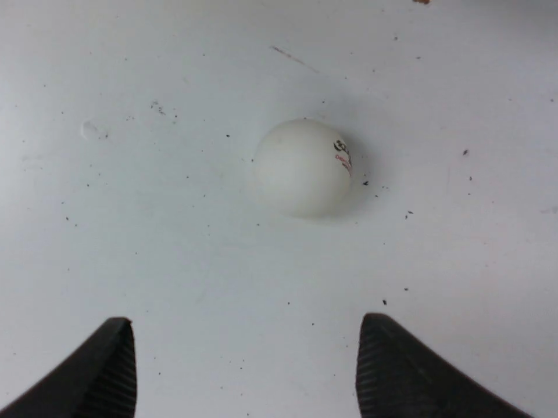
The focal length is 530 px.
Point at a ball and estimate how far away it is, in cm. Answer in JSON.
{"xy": [303, 157], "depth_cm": 20.1}
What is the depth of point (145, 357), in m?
0.239
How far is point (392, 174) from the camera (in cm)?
24.0
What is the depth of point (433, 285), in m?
0.242
